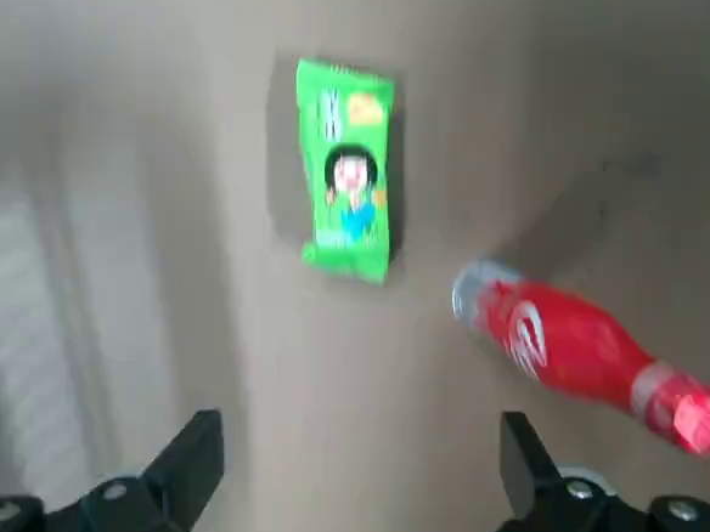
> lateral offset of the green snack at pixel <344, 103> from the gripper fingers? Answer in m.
My estimate is 0.019 metres to the left.
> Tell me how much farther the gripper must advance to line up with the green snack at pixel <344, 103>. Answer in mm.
140 millimetres or so.
